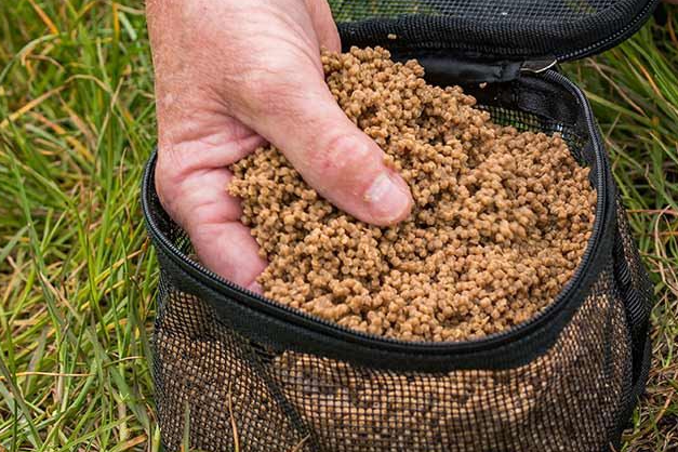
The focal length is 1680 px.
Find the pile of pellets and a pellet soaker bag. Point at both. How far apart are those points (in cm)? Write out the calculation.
Pile of pellets: at (450, 229), depth ≈ 54.9 cm
Pellet soaker bag: at (478, 150), depth ≈ 58.1 cm
Gap in the image plane ≈ 2.8 cm
Depth gap = 58.1 - 54.9 = 3.2 cm
Distance = √(gap in the image plane² + depth gap²) = √(2.8² + 3.2²) = 4.3 cm
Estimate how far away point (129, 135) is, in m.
0.686
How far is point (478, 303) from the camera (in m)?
0.523
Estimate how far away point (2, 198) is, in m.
0.686
